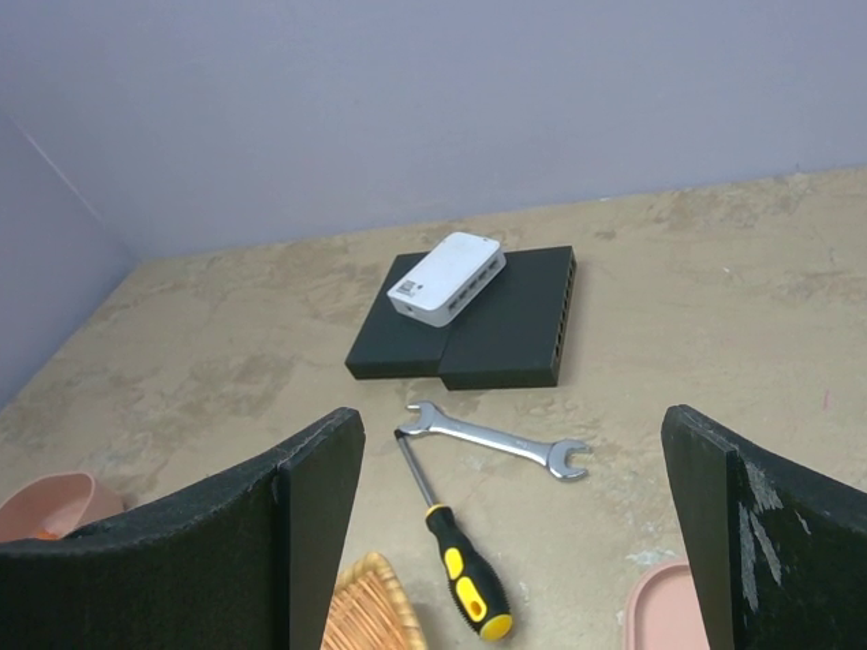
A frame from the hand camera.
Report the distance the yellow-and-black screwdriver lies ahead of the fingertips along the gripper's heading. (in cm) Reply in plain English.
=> Depth-wise, along the approach, the yellow-and-black screwdriver lies in front of the fingers by 5.2 cm.
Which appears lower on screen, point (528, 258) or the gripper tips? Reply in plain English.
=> The gripper tips are lower in the shot.
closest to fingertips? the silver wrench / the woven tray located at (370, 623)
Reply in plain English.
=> Looking at the silver wrench and the woven tray, the one closer to the robot's fingers is the woven tray.
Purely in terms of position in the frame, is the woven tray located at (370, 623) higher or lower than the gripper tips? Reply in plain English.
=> In the frame, the woven tray located at (370, 623) appears lower than the gripper tips.
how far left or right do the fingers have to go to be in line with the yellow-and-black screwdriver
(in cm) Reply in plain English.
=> To be in line with the yellow-and-black screwdriver, the fingertips should slide 2.6 cm left.
